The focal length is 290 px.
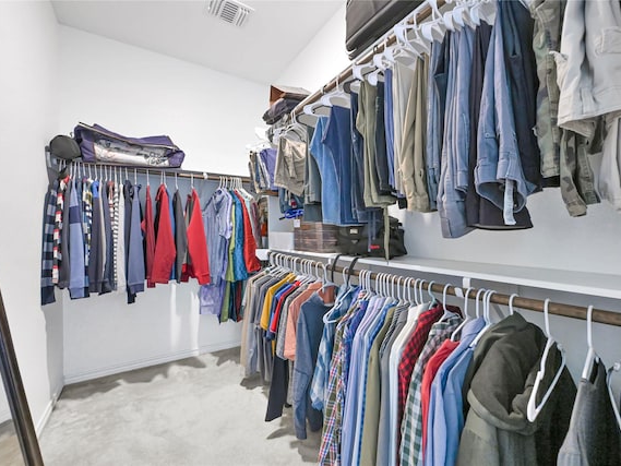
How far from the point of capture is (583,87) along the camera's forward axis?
1.92 feet

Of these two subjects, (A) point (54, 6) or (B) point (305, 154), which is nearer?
(B) point (305, 154)

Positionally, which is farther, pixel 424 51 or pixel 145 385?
pixel 145 385

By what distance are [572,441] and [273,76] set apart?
3.54 m

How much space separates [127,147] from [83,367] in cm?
188

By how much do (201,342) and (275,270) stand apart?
1.56 m

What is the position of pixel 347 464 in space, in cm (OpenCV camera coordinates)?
(14, 86, 109)

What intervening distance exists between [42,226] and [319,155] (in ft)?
6.43

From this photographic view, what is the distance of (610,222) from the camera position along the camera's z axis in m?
0.94

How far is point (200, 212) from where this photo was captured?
8.66 feet

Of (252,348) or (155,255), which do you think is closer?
(252,348)

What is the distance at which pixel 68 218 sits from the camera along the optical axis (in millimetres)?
2129

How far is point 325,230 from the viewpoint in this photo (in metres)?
1.81

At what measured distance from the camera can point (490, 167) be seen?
735 millimetres

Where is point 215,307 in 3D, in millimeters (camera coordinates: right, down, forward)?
(-877, 692, 2794)

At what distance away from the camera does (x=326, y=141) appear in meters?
1.38

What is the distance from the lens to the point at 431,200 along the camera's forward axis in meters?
0.98

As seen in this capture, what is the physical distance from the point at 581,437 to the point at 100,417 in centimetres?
259

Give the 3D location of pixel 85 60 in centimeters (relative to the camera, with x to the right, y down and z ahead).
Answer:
(-190, -147, 260)

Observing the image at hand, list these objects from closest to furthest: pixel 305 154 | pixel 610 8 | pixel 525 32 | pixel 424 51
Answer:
pixel 610 8 < pixel 525 32 < pixel 424 51 < pixel 305 154

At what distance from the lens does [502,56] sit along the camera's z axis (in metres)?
0.74

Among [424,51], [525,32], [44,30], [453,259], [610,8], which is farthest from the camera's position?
[44,30]

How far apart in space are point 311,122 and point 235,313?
1844 millimetres
